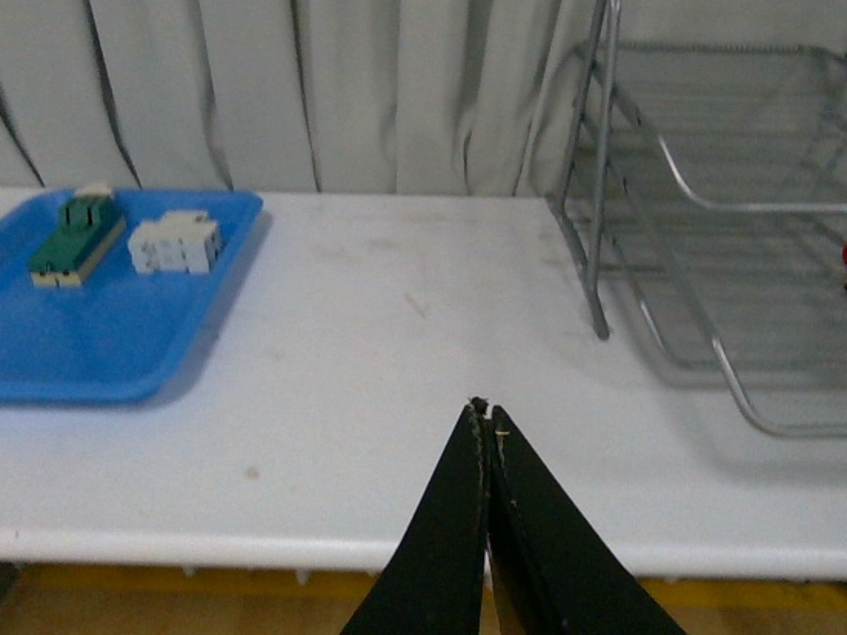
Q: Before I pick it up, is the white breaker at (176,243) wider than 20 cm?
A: No.
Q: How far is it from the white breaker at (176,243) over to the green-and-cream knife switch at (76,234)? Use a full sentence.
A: The 3D distance between the white breaker at (176,243) and the green-and-cream knife switch at (76,234) comes to 11.2 cm.
